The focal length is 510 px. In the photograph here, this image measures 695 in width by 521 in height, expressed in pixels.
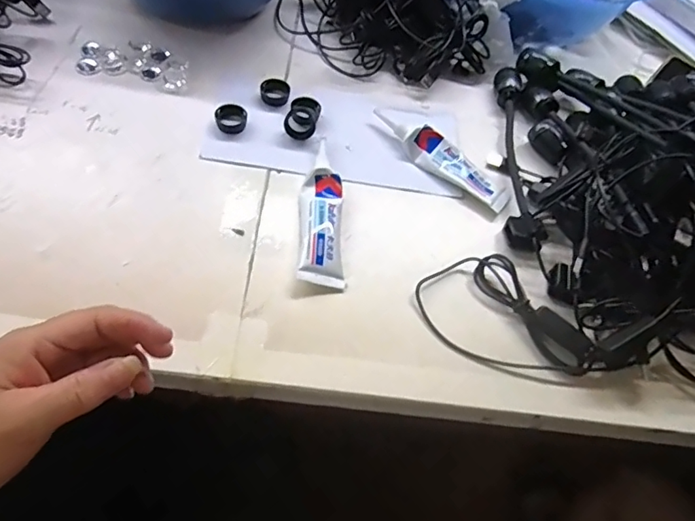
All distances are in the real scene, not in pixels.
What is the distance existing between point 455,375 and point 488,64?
14.79 inches

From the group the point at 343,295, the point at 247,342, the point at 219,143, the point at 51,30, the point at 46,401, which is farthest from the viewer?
the point at 51,30

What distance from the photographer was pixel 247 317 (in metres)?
0.36

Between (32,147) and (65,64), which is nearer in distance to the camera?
(32,147)

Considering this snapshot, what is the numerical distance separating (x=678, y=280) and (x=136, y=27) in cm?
53.6

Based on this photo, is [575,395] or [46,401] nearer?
[46,401]

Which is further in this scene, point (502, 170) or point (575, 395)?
point (502, 170)

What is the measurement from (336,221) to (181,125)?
0.559 ft

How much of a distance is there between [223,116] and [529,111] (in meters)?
0.33

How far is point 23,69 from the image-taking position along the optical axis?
442mm

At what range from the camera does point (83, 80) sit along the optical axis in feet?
1.52

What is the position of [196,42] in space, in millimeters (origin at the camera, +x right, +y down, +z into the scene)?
(-156, -224, 511)

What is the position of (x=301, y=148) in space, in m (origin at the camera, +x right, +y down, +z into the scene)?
(-0.042, -0.103, 0.460)

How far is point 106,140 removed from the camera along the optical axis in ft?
1.40

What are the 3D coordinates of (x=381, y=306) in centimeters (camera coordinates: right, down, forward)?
(2.6, 3.5, 39.4)

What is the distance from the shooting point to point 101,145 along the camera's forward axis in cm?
42.3

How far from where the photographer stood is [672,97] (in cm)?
54.0

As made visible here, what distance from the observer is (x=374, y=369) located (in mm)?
364

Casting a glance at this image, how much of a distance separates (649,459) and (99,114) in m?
0.75

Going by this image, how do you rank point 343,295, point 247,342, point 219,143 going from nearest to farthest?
point 247,342 < point 343,295 < point 219,143

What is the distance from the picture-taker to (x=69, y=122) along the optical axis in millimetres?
433

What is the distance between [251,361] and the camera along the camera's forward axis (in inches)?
13.66

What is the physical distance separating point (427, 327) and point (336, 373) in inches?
3.23
